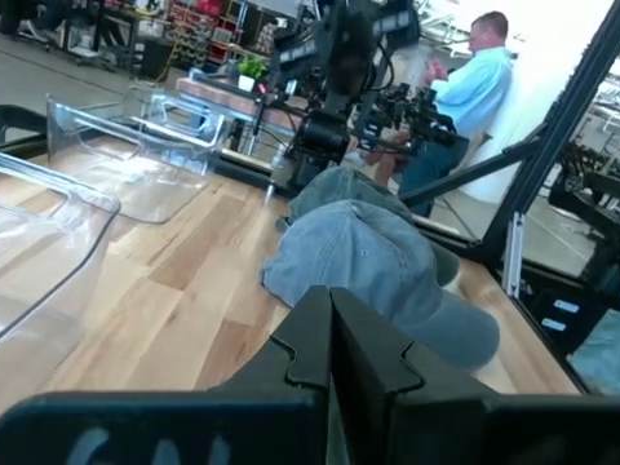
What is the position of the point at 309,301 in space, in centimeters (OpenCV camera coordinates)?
(0.0, 1.6, 9.5)

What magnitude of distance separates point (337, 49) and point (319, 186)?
0.18 metres

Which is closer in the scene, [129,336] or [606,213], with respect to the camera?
[129,336]

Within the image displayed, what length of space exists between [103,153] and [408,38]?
468mm

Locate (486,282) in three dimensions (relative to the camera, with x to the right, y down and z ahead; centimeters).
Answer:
(27.9, 7.9, 66.9)

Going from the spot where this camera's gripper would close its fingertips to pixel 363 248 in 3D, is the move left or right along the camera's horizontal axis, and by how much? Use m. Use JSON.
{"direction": "right", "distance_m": 0.045}

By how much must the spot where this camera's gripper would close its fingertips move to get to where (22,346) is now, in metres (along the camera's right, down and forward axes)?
(-0.201, 0.057, 0.164)

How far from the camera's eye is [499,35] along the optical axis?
2.52 meters

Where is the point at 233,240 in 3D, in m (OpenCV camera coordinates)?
(-0.094, 0.010, 0.507)

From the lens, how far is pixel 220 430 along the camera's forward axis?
3.4cm

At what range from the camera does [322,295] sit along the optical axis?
99 mm

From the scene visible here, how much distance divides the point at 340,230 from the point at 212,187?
0.952 feet

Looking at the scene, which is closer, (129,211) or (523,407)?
(523,407)

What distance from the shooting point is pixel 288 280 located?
426 mm

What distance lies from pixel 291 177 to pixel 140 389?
1.688ft

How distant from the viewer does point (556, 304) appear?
81.1cm

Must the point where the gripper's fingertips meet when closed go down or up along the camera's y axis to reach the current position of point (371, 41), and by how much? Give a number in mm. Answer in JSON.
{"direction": "up", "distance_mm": 275}

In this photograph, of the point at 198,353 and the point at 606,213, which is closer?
the point at 198,353

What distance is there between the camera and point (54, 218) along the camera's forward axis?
0.42 meters

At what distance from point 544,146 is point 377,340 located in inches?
30.03

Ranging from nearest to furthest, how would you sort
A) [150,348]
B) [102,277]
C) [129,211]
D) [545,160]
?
[150,348] < [102,277] < [129,211] < [545,160]

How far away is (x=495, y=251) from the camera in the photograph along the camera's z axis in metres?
0.78

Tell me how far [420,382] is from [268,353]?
25 millimetres

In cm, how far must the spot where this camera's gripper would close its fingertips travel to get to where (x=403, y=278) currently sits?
31.3

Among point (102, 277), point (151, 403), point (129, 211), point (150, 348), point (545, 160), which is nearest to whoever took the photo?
point (151, 403)

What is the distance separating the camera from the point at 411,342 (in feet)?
0.24

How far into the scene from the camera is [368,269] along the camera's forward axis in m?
0.41
